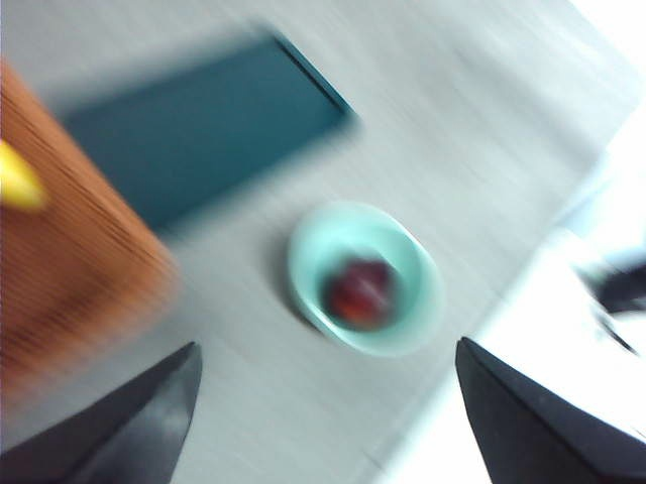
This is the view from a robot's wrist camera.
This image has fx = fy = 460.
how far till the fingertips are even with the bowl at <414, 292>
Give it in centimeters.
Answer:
The bowl at <414, 292>: 25.5 cm.
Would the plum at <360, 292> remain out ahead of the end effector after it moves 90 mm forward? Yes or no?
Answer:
Yes.
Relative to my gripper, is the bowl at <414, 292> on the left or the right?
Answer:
That's right.
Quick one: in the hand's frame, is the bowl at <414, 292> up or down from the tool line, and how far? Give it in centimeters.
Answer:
The gripper's vertical error to the bowl at <414, 292>, expressed in its own frame, is 11.1 cm down.
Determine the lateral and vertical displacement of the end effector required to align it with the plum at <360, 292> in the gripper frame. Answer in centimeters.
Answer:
Shift 2.3 cm to the right and 9.4 cm down.
